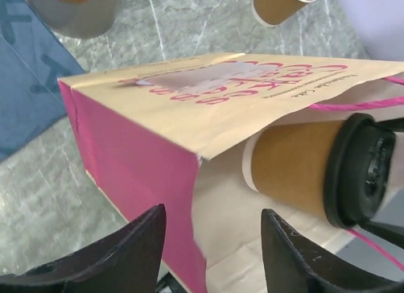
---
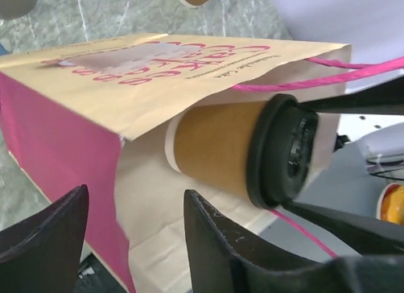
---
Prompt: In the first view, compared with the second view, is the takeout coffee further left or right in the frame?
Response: Right

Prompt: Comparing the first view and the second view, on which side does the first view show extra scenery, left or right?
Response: Left

